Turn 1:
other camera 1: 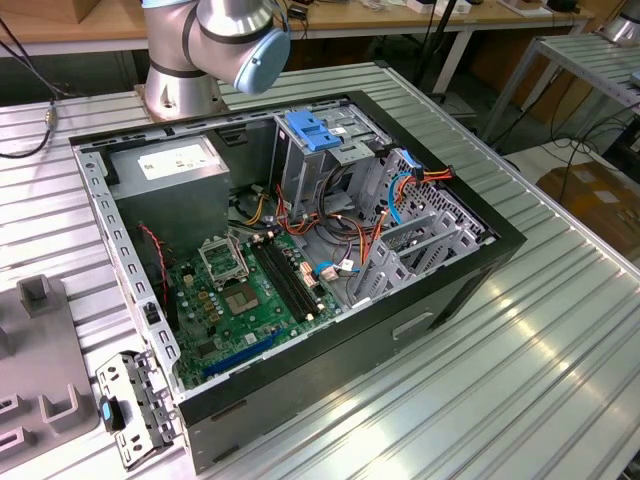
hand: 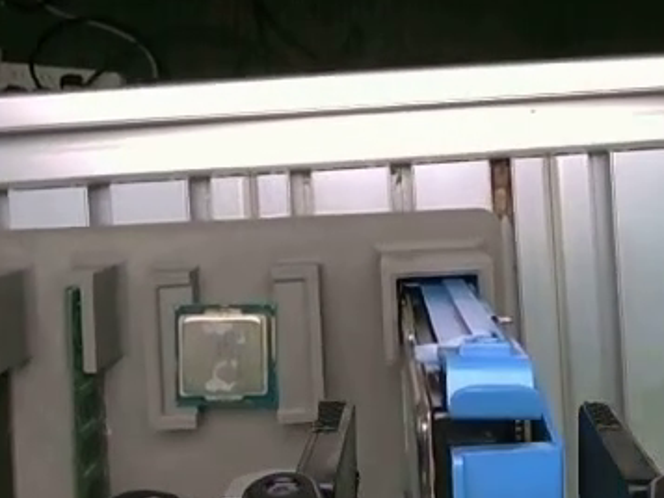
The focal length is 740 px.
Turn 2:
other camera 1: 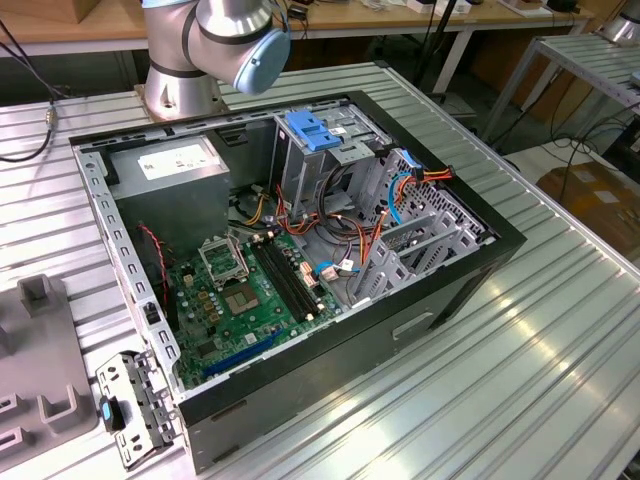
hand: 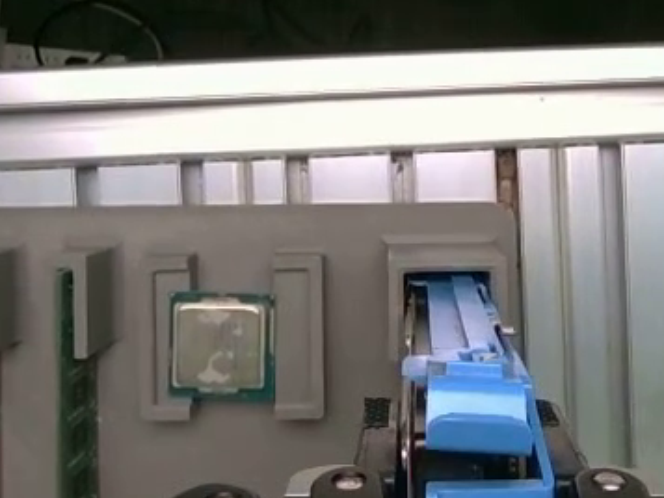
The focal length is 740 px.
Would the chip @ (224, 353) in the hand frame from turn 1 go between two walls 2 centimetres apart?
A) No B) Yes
A) No
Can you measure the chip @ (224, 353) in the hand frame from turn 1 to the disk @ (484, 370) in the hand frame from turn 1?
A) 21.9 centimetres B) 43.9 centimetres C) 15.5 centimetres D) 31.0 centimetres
C) 15.5 centimetres
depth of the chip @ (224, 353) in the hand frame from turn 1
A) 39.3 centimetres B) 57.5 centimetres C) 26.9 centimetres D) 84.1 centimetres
C) 26.9 centimetres
